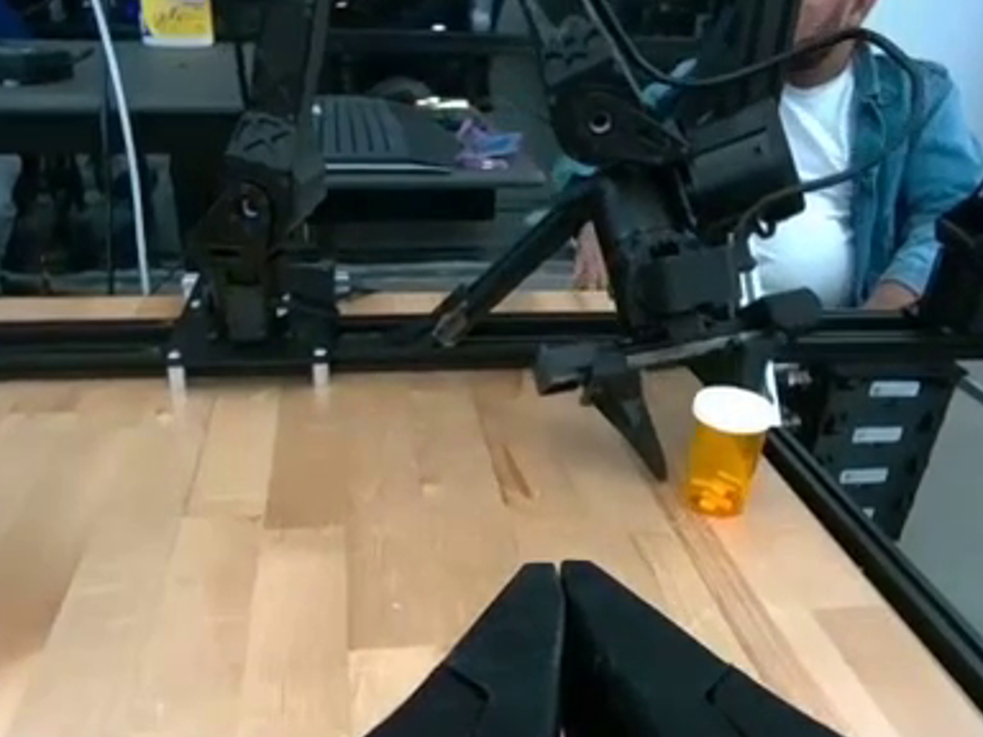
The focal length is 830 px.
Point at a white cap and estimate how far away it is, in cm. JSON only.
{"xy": [733, 410], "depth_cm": 47.4}
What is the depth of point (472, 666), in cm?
7.5
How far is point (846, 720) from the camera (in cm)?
35.9
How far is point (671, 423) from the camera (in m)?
0.59
